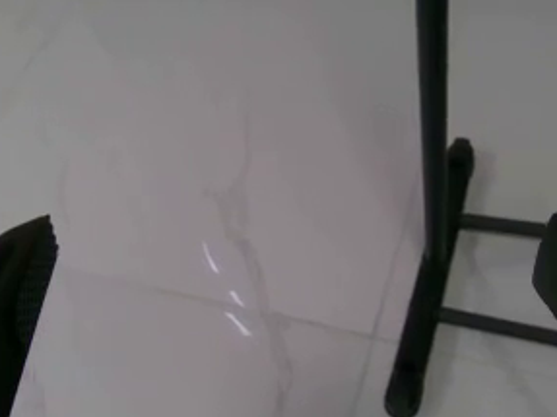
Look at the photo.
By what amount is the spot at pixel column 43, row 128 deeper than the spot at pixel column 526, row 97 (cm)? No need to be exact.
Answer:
about 15 cm
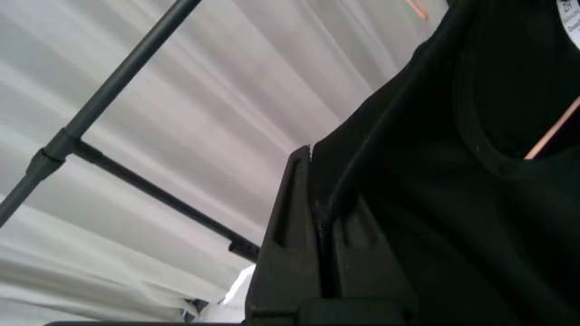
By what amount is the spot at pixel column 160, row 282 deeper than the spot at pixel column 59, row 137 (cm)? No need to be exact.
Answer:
about 97 cm
